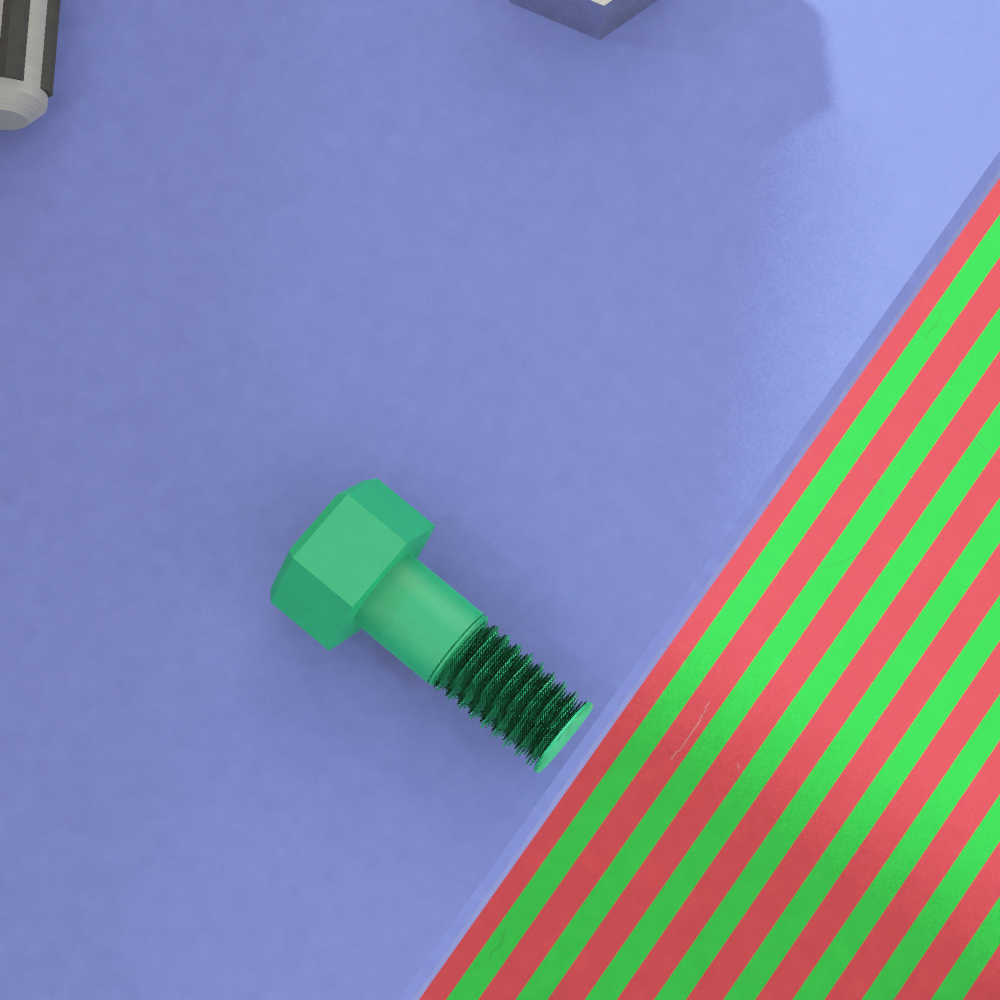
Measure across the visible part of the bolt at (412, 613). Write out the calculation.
True span ≈ 5.7 cm
Edges: (309, 527), (566, 742)
Span in pixels = √((566 - 309)² + (742 - 527)²) = 335 px
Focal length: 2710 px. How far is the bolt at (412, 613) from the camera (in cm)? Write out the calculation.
Distance = focal length × true span / span in pixels = 2710 × 5.7 / 335 = 46.1 cm
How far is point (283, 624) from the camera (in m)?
0.485
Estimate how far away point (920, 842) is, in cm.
112.1
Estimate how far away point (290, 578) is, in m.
0.466
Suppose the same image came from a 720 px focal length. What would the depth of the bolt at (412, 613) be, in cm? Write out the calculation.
Distance = focal length × true span / span in pixels = 720 × 5.7 / 335 = 12.3 cm
